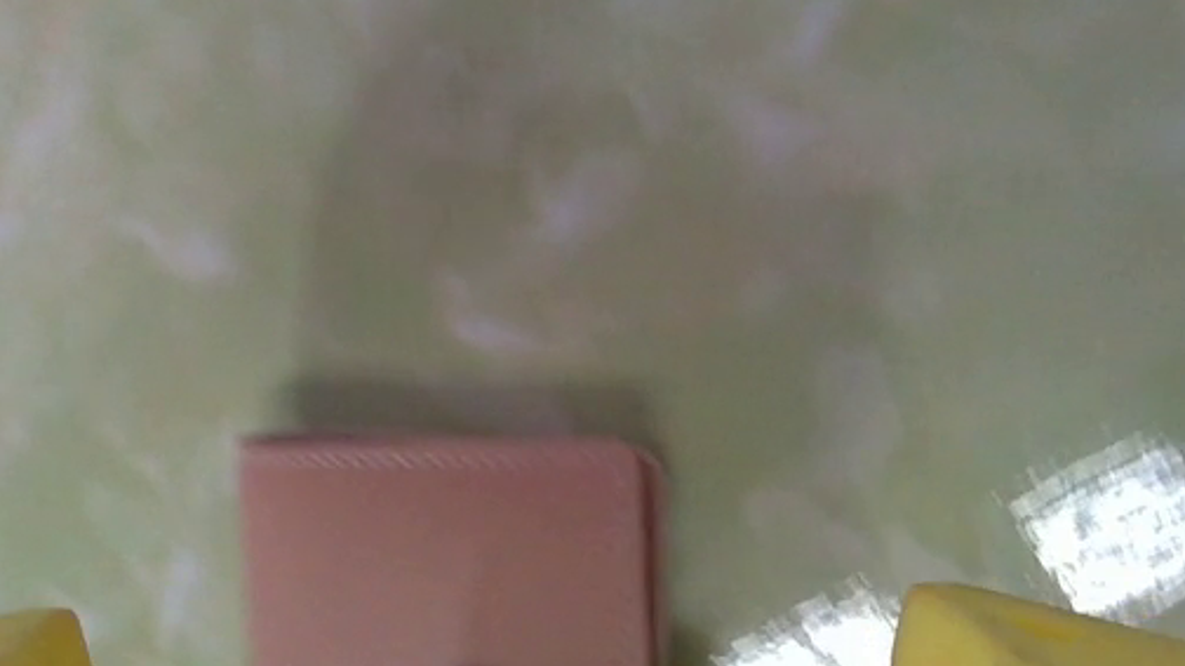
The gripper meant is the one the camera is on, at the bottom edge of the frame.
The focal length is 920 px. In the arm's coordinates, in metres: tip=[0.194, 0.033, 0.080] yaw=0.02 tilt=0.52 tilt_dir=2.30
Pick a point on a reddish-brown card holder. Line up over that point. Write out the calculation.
Reddish-brown card holder: at (457, 596)
Going straight down, the gripper lands at: (612, 491)
Error right in the image ≈ -0.026 m
Error up in the image ≈ -0.019 m
Image right, in the arm's axes = (cos(yaw), sin(yaw)) = (cos(0.02), sin(0.02)) = (1.000, 0.020)
Image up, in the arm's axes = (-sin(yaw), cos(yaw)) = (-0.020, 1.000)
Move = error right * image right + error up * image up = -0.026 * (1.000, 0.020) + (-0.019) * (-0.020, 1.000) = (-0.026, -0.020) m
Target = tip + move = (0.194, 0.033) + (-0.026, -0.020) = (0.168, 0.013) m
Distance to move = sqrt((-0.026)^2 + (-0.020)^2) = 0.033 m
Lined up to begin with (within 0.02 m)? 0.033 >= 0.02, so no
